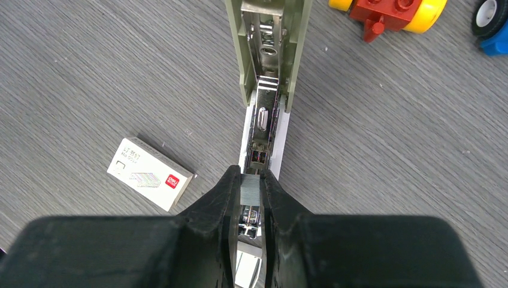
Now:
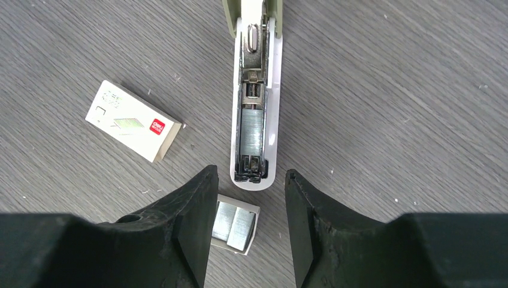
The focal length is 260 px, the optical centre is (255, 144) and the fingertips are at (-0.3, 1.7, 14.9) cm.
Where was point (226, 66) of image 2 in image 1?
[234, 124]
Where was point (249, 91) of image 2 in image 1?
[255, 157]
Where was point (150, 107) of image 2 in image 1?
[165, 163]
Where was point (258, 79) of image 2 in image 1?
[264, 149]
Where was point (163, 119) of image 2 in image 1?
[178, 175]
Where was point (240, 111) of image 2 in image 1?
[245, 175]
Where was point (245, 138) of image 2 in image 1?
[247, 195]
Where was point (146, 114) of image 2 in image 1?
[162, 170]
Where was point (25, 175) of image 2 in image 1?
[51, 213]
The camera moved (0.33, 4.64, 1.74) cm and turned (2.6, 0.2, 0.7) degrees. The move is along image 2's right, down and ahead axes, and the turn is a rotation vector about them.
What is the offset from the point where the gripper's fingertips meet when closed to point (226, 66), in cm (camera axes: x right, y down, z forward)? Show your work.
Same point in image 1: (234, 124)
Lens distortion: small
Without the rotation = (234, 124) rotated by (-2.6, -0.2, -0.7) degrees = (233, 136)
Disparity in y = 136 - 66 = 70 px
Pixels from centre = 136 - 144 = -8 px
Depth = (focal length * move down - pixels from centre * move ahead) / disparity = (260 * 4.64 - (-8) * 1.74) / 70 = (1206.4 - (-13.92)) / 70 = 1220.32 / 70 = 17.4 cm
Right of the camera = (x - centre x) * depth / focal length = (226 - 255) * 17.4 / 260 = -1.9 cm
Down from the camera = (y - centre y) * depth / focal length = (66 - 144) * 17.4 / 260 = -5.2 cm
From the fingertips = (right, down, depth) - fingertips = (-1.9, -5.2, 17.4) - (-0.3, 1.7, 14.9) = (-1.6, -6.9, 2.5) cm
Between the fingers? no
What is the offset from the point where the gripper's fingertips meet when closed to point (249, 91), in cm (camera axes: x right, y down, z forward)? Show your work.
Same point in image 1: (255, 157)
Lens distortion: small
Without the rotation = (255, 157) rotated by (-2.6, -0.2, -0.7) degrees = (254, 169)
Disparity in y = 169 - 91 = 78 px
Pixels from centre = 169 - 144 = 25 px
Depth = (focal length * move down - pixels from centre * move ahead) / disparity = (260 * 4.64 - 25 * 1.74) / 78 = (1206.4 - 43.5) / 78 = 1162.9 / 78 = 14.9 cm
Right of the camera = (x - centre x) * depth / focal length = (249 - 255) * 14.9 / 260 = -0.3 cm
Down from the camera = (y - centre y) * depth / focal length = (91 - 144) * 14.9 / 260 = -3.0 cm
From the fingertips = (right, down, depth) - fingertips = (-0.3, -3.0, 14.9) - (-0.3, 1.7, 14.9) = (0.0, -4.7, 0.0) cm
Between the fingers? no
